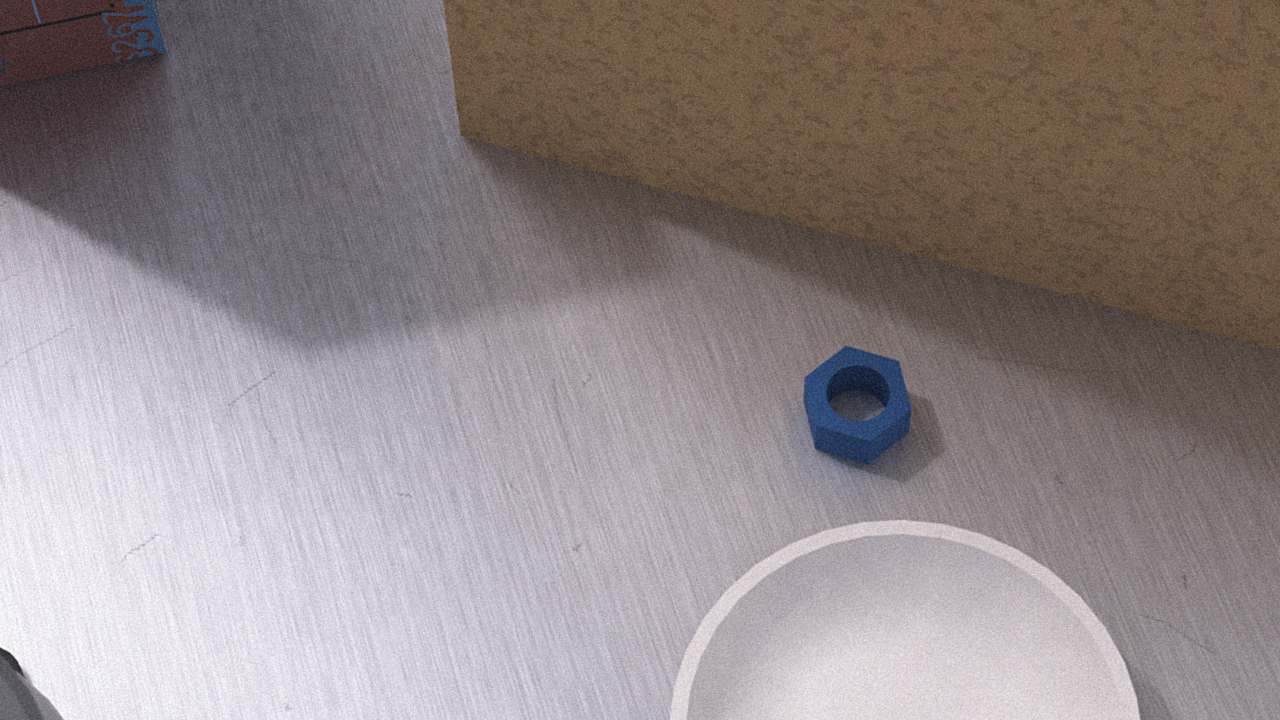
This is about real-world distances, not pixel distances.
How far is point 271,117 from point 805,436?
13.7 cm

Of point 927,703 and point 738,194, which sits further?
point 738,194

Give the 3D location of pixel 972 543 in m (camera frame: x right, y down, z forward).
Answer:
(0.063, 0.035, 0.565)

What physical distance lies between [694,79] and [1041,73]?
2.91 inches

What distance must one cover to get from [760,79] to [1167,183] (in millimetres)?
81

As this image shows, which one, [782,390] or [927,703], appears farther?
[782,390]

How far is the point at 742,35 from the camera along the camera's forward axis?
0.572 metres

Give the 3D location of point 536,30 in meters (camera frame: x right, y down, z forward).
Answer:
(-0.021, -0.066, 0.592)

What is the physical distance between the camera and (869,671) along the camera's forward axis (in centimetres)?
56.7

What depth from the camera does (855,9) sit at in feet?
1.815

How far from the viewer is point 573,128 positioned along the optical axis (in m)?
0.619

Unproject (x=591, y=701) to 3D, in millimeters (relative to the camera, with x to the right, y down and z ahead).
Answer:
(-9, 65, 570)

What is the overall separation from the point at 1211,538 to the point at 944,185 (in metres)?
0.087

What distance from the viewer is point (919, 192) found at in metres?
0.598

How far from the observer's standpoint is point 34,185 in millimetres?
631

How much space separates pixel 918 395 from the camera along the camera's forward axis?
1.974 ft

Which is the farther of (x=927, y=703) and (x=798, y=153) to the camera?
(x=798, y=153)

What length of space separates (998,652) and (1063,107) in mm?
104

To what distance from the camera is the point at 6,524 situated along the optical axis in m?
0.591

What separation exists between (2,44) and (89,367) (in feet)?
0.248

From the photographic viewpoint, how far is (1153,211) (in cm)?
57.8
